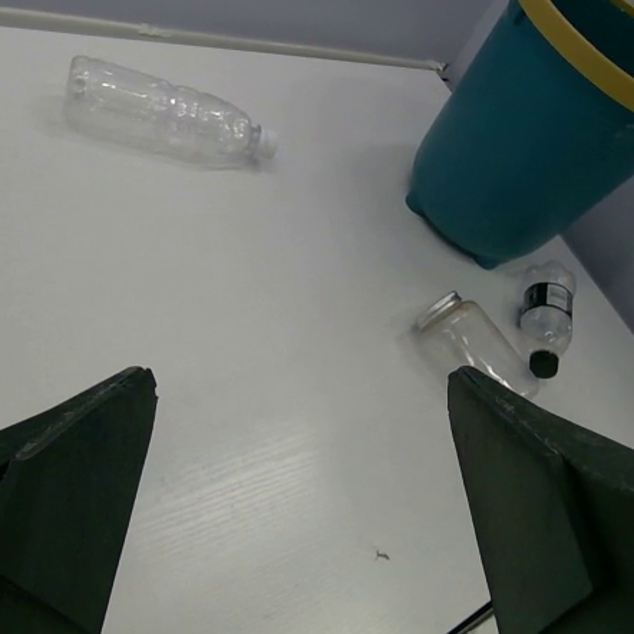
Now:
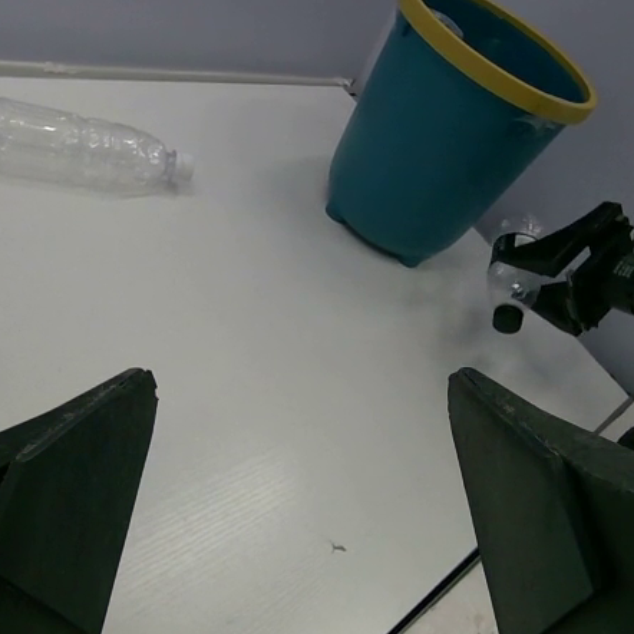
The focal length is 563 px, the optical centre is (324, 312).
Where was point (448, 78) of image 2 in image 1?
[558, 74]
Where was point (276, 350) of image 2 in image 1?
[340, 342]
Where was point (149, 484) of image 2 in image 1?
[201, 465]
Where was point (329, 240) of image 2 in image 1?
[405, 232]
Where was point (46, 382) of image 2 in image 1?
[112, 350]
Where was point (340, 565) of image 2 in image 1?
[382, 574]
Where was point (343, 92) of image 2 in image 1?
[436, 77]
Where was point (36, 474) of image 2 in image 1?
on the gripper
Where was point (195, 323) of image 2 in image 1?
[262, 305]
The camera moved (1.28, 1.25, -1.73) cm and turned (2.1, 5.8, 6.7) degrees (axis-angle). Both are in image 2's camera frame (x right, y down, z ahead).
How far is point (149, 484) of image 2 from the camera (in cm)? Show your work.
Match in image 1: (201, 465)
Lens distortion: small
Without the rotation = (201, 465) rotated by (-2.1, -5.8, -6.7) degrees = (159, 509)
Disparity in y = 509 - 484 = 25 px
Pixels from centre = 509 - 312 = 197 px
Depth = (focal length * move down - pixels from centre * move ahead) / disparity = (563 * 1.25 - 197 * (-1.73)) / 25 = (703.75 - (-340.81)) / 25 = 1044.56 / 25 = 41.8 cm
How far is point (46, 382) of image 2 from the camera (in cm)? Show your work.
Match in image 1: (112, 350)
Lens distortion: small
Without the rotation = (112, 350) rotated by (-2.1, -5.8, -6.7) degrees = (51, 402)
Disparity in y = 402 - 382 = 20 px
Pixels from centre = 402 - 312 = 90 px
Depth = (focal length * move down - pixels from centre * move ahead) / disparity = (563 * 1.25 - 90 * (-1.73)) / 20 = (703.75 - (-155.7)) / 20 = 859.45 / 20 = 43.0 cm
